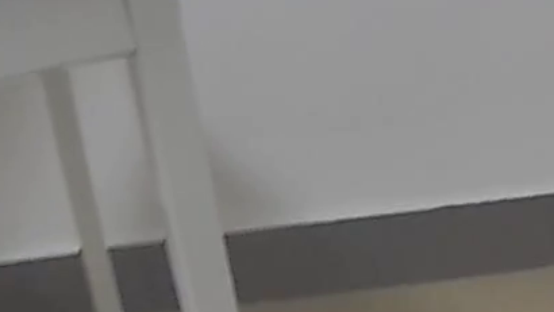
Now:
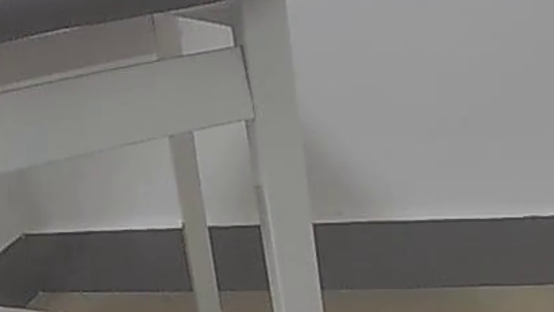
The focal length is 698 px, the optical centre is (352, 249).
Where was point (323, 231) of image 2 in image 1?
[233, 240]
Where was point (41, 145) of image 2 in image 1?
out of view
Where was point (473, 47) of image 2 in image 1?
[371, 33]
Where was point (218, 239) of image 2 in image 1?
[119, 260]
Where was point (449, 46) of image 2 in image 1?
[346, 34]
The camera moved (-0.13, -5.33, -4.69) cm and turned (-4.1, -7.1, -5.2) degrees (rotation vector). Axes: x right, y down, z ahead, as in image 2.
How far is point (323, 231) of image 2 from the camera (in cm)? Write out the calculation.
Same point in image 1: (233, 240)
Lens distortion: small
Corrected for the turn = (233, 240) rotated by (4.1, 7.1, 5.2) degrees = (324, 184)
Parallax in y = 184 - 231 = -47 px
Pixels from centre = 184 - 249 = -65 px
Depth = (focal length * move down - pixels from centre * move ahead) / parallax = (698 * (-5.33) - (-65) * (-4.69)) / (-47) = (-3720.34 - 304.85) / (-47) = -4025.19 / (-47) = 85.6 cm
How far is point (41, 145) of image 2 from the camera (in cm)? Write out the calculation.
Same point in image 1: out of view, so can't triangulate
Estimated depth ≈ 32.5 cm
